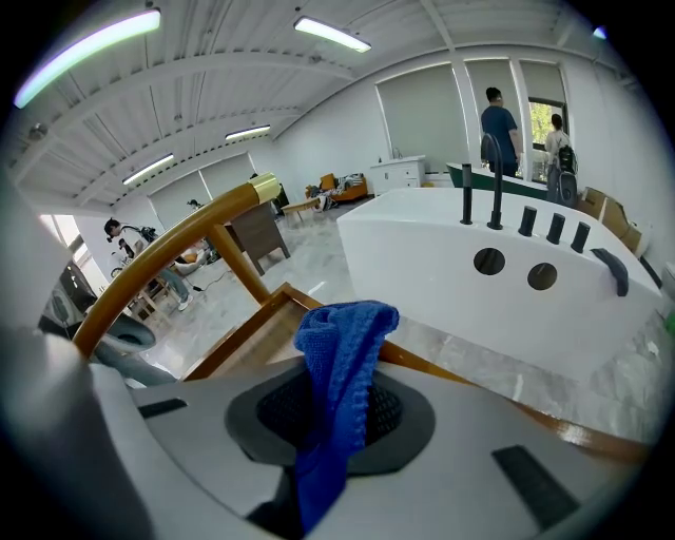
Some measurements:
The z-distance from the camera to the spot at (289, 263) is 1.94 m.
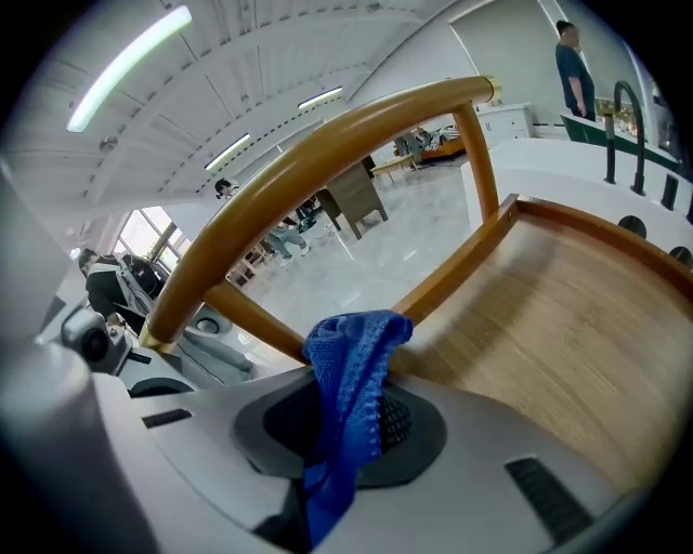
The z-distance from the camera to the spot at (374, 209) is 1.79 m.
